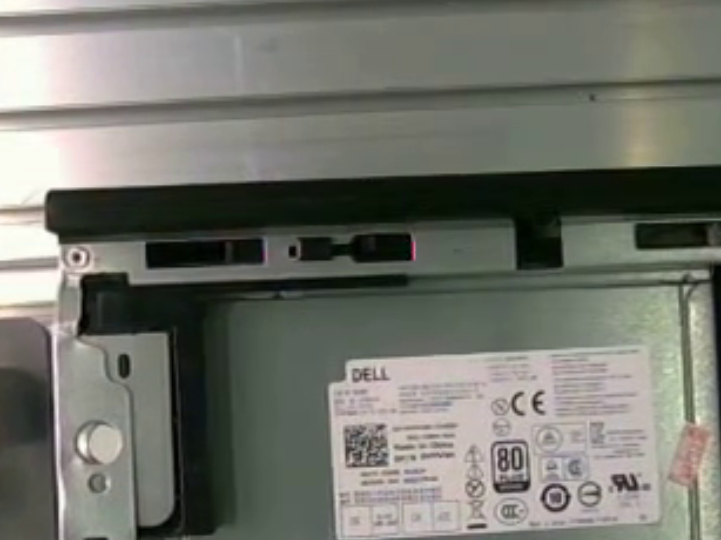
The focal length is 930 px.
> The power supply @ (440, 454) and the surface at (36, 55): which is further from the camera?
That's the surface at (36, 55).
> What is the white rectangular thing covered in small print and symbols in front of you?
It's a printed label.
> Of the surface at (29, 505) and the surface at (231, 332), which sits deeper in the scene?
The surface at (29, 505) lies farther out.
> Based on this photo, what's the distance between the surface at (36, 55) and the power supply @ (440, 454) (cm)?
Around 25.9cm, point to point.
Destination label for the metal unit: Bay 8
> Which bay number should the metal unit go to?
It should go to bay 8.
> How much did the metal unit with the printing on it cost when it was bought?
I can't tell what it cost from what I see.
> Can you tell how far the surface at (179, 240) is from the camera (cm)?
I'd estimate 21.0cm.
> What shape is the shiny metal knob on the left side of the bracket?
It's round.
